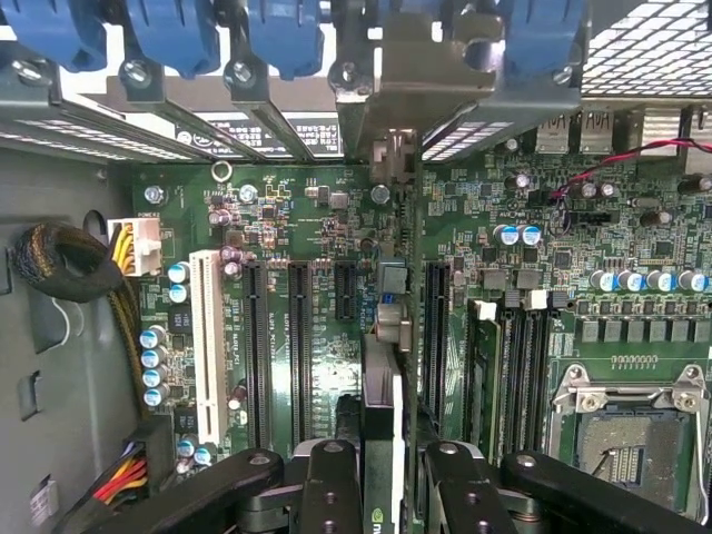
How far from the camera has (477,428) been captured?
20.1 centimetres

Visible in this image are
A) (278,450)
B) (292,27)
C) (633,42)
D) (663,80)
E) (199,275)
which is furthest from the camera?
(278,450)

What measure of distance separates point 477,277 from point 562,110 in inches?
4.64

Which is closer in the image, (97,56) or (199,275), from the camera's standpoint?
(97,56)

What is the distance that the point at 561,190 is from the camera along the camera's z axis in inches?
6.70

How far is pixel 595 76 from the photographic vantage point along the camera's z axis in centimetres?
13.2

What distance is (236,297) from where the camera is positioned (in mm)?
199

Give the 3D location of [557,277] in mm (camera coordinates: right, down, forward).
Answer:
(92, 3, 199)

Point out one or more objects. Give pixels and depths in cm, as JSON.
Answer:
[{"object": "thin green-and-black gpu", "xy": [378, 413], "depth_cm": 11.7}, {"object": "green motherboard", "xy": [323, 223], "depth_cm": 19.5}]

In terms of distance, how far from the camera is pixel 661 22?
93 mm

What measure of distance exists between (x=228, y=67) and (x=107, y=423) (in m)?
0.168

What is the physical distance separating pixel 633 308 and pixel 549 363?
0.150ft

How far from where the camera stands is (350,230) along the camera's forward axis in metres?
0.196

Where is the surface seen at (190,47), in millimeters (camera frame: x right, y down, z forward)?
(-27, -37, 72)

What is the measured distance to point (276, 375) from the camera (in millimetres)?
204

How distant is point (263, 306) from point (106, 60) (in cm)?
13.2

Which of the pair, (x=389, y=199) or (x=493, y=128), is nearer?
(x=493, y=128)

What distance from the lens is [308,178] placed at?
0.633 feet
